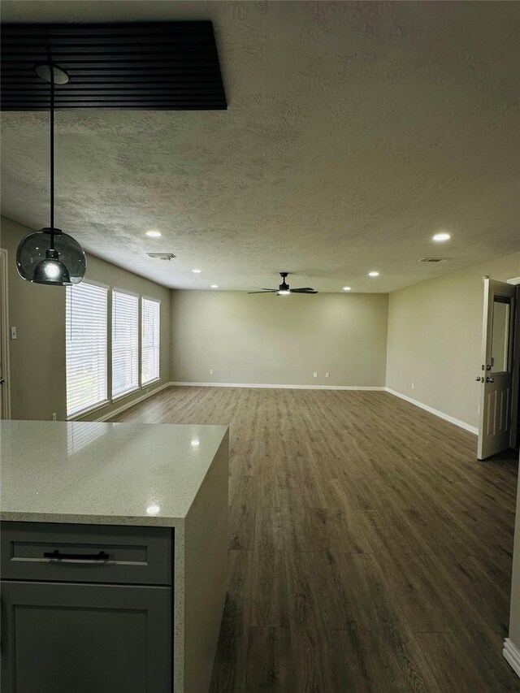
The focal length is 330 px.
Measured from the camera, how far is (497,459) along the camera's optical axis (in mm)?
4121

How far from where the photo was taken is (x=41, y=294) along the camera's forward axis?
12.6 feet

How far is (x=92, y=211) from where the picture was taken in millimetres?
3125

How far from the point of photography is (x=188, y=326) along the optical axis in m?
8.87

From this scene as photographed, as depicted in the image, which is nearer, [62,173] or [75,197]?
[62,173]

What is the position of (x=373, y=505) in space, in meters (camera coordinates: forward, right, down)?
(2.89, 0.99, 1.38)

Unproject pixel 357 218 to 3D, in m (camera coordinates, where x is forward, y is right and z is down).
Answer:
(3.17, 0.93, -1.22)

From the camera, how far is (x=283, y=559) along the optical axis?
86.2 inches

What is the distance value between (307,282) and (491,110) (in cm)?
559

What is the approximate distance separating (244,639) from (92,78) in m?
2.66

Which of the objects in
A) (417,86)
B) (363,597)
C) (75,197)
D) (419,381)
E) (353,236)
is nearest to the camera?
(417,86)

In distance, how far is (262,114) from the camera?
168 centimetres

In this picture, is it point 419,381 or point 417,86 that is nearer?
point 417,86

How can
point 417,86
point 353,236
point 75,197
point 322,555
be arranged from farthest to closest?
point 353,236
point 75,197
point 322,555
point 417,86

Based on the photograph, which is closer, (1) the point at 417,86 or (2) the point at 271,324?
(1) the point at 417,86

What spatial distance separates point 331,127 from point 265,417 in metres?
4.78

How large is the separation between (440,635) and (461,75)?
259 centimetres

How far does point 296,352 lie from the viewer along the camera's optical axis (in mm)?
8883

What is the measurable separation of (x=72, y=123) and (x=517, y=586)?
317 centimetres

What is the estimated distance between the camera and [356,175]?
7.53 feet

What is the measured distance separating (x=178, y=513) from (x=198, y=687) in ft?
2.37

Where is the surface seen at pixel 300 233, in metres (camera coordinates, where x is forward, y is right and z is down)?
(3.67, 0.44, -1.24)

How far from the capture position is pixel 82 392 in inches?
190
